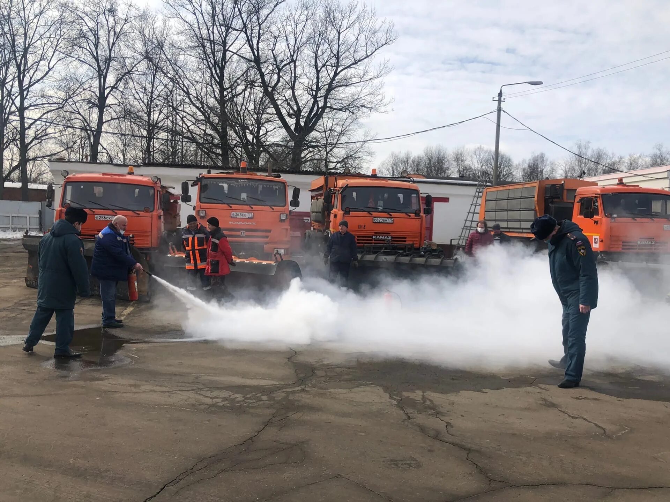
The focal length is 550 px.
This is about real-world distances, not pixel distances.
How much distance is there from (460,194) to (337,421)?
912 inches

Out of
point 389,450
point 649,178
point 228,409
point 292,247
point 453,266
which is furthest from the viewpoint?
point 649,178

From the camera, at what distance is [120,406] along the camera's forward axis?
4.89 metres

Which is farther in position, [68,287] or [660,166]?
[660,166]

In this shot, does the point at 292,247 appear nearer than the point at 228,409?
No

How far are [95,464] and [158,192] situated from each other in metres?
9.66

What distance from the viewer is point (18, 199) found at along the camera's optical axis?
60969 mm

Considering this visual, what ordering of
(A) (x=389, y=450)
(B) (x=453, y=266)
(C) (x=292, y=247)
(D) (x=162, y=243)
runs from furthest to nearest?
(C) (x=292, y=247) → (D) (x=162, y=243) → (B) (x=453, y=266) → (A) (x=389, y=450)

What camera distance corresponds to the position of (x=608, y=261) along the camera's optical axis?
11758mm

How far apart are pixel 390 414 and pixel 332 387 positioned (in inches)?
37.5

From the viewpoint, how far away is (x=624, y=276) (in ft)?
35.9

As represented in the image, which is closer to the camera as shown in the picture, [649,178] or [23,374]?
[23,374]

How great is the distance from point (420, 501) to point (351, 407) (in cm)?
168

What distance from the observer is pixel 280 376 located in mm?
6008

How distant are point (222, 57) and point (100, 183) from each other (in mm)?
23331

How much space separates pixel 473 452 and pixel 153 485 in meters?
2.29

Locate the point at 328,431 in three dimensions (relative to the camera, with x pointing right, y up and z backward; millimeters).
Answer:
(-52, -1461, -4406)

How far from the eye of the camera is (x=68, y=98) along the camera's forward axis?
33250 millimetres

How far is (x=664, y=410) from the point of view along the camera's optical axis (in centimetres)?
519

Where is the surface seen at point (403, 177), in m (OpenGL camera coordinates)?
(2.06, 2.19, -16.31)

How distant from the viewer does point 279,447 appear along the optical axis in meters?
4.08

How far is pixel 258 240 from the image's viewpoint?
12211mm

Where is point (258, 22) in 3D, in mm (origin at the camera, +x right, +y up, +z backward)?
(-4749, 14086, -33656)
